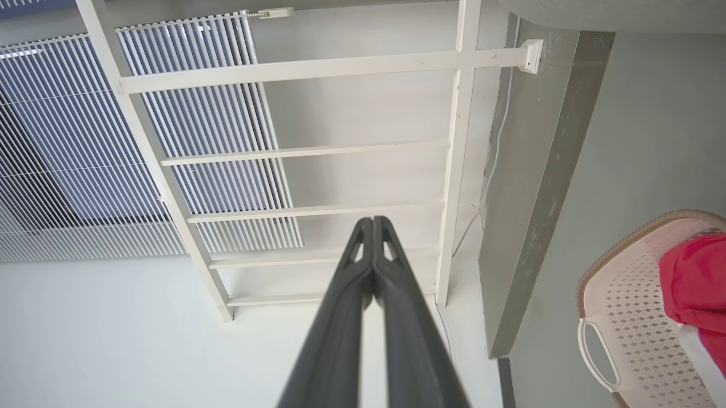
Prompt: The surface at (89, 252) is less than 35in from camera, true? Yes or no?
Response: No.

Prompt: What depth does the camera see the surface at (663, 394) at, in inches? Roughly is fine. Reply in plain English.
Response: Along the camera's viewing axis, the surface at (663, 394) is 14in out.

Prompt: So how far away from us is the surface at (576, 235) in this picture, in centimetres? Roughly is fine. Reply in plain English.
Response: From the viewpoint of this photo, the surface at (576, 235) is 66cm away.

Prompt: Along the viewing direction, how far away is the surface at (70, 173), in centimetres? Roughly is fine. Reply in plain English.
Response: From the lens, the surface at (70, 173) is about 106cm away.

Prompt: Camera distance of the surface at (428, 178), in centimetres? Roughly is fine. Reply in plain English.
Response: The distance between the lens and the surface at (428, 178) is 110cm.

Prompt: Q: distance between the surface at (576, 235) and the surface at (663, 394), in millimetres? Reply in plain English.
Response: The 3D distance between the surface at (576, 235) and the surface at (663, 394) comes to 370mm.

